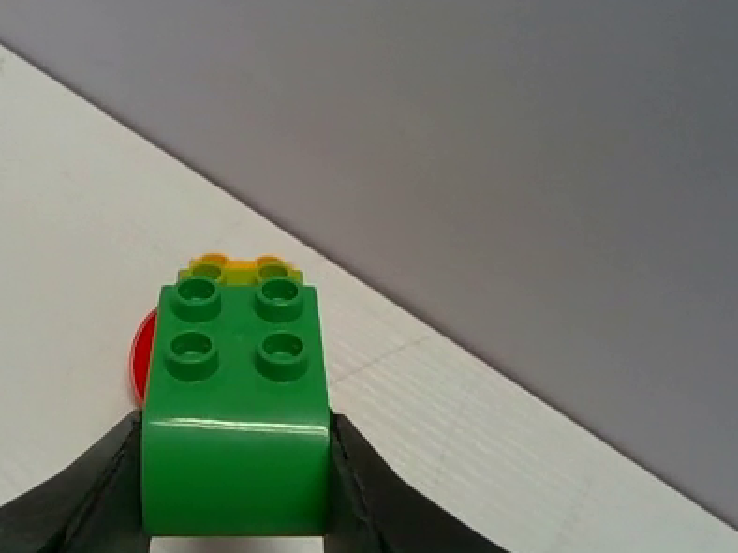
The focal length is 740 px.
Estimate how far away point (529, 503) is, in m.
0.231
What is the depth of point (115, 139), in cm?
28.6
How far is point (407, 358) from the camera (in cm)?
25.2
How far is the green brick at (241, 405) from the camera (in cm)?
12.7
